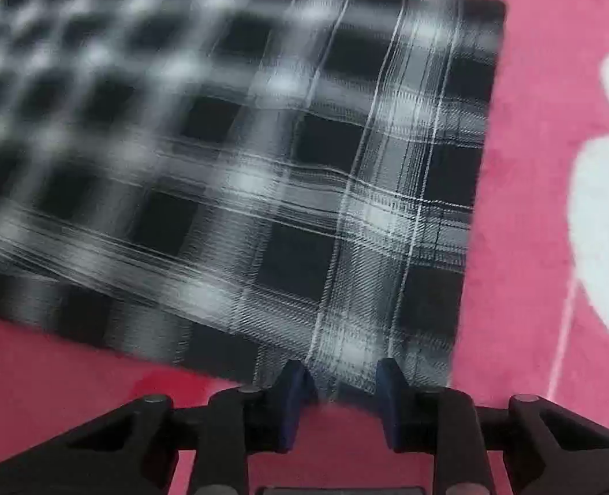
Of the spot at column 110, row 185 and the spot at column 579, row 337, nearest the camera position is the spot at column 579, row 337.
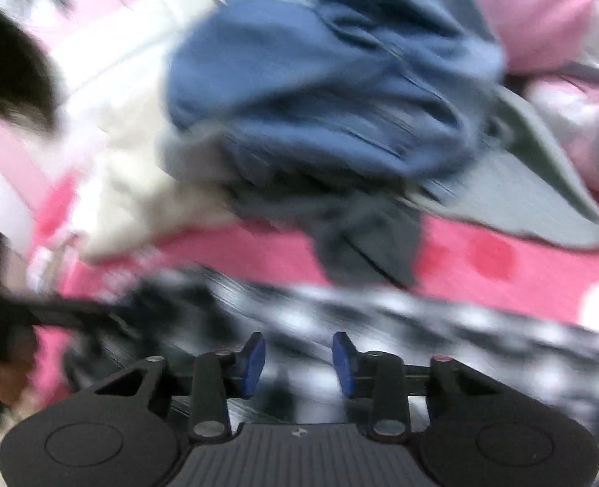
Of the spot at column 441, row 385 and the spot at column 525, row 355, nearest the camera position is the spot at column 441, row 385.
